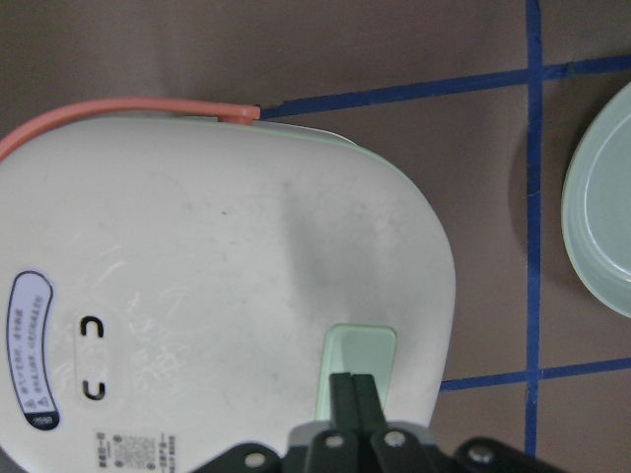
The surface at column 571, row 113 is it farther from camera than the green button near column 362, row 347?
yes

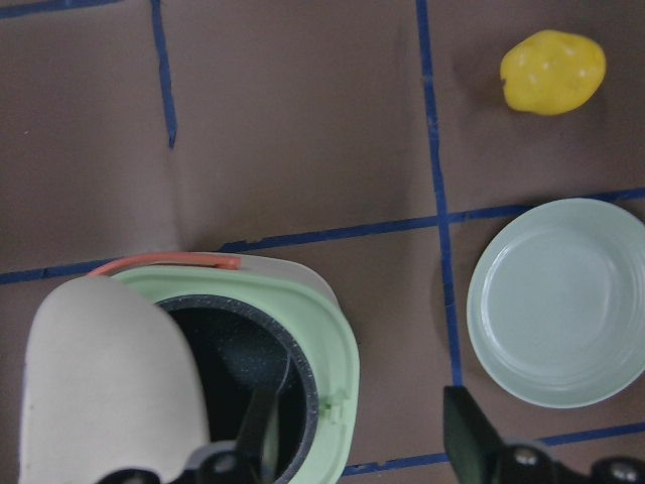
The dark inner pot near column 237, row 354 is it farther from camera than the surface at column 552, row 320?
no

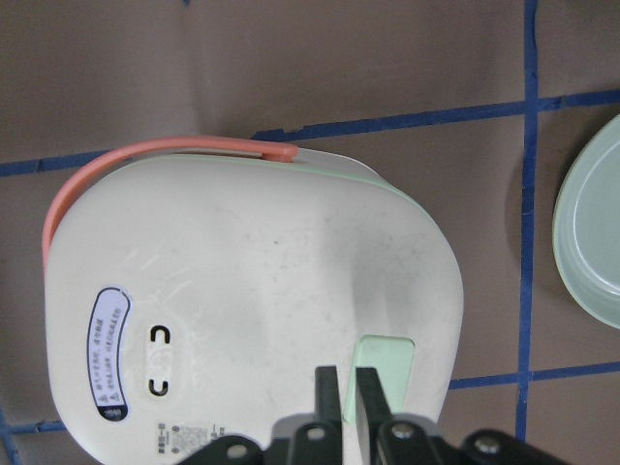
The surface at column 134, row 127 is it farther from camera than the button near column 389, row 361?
yes

